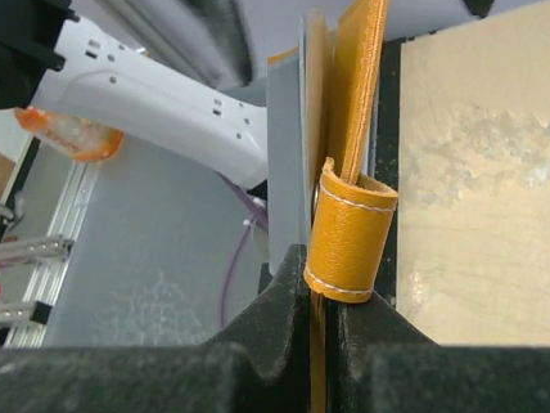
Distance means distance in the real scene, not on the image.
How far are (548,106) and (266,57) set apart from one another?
434 mm

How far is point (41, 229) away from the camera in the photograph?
2502mm

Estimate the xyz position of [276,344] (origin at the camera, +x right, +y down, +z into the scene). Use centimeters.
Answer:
(0.0, 2.1, 7.7)

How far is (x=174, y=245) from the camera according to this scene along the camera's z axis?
2.338ft

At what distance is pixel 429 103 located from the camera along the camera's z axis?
58.8 cm

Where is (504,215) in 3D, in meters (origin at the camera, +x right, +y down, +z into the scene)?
(0.225, 0.009, 0.476)

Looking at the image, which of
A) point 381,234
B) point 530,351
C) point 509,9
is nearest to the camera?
point 530,351

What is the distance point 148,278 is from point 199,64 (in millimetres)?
345

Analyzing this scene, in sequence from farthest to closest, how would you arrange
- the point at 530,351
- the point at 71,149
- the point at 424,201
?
1. the point at 71,149
2. the point at 424,201
3. the point at 530,351

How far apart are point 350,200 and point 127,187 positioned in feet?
2.576

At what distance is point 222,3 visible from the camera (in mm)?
144

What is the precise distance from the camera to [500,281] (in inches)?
17.75

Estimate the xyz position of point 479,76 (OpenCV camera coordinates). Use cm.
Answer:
(23.9, -15.1, 56.5)

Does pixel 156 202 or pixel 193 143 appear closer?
pixel 193 143

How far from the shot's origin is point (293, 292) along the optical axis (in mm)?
103

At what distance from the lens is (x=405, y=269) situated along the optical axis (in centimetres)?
51.1

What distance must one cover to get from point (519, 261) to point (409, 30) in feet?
1.246

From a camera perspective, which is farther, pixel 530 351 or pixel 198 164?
pixel 198 164

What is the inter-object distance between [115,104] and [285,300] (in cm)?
33.6

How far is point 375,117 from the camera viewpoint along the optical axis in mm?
628

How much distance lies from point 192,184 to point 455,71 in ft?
1.301

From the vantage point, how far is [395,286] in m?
0.509

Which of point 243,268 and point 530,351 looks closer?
point 530,351
